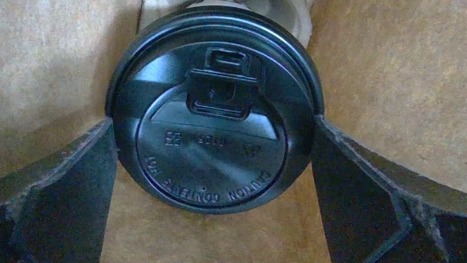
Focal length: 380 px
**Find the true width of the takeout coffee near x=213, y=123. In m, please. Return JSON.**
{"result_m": 0.077}

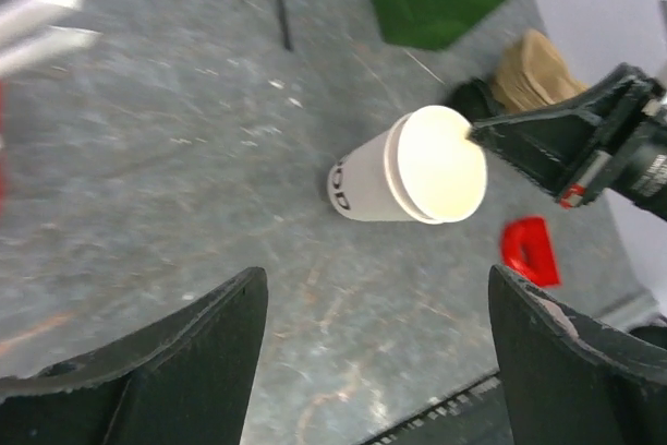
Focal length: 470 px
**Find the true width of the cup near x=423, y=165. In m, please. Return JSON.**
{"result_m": 0.077}

